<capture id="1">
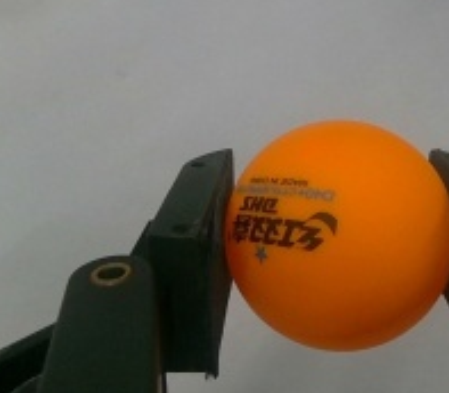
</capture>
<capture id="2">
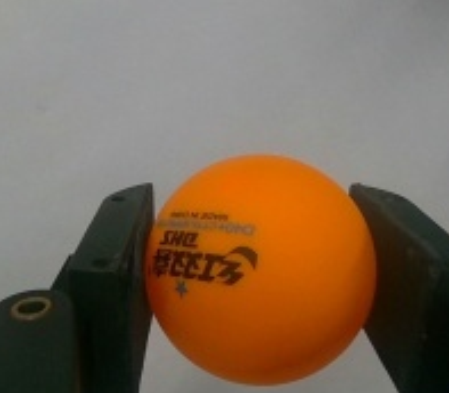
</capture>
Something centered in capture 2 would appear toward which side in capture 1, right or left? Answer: Right.
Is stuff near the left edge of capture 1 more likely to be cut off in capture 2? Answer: Yes.
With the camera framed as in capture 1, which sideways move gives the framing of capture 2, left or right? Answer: Right.
